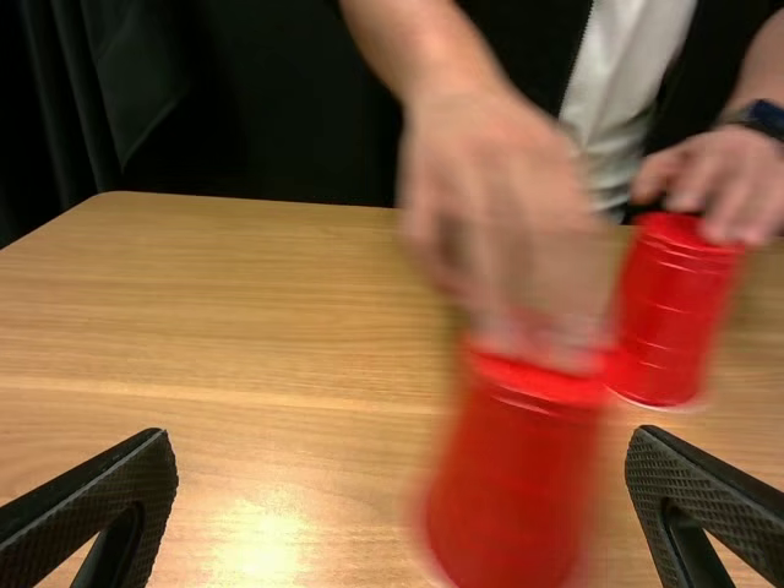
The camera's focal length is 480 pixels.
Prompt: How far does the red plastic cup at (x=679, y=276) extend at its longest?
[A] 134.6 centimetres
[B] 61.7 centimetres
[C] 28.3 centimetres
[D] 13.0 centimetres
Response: D

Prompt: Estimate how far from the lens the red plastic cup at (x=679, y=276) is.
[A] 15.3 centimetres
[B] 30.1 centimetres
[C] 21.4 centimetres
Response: B

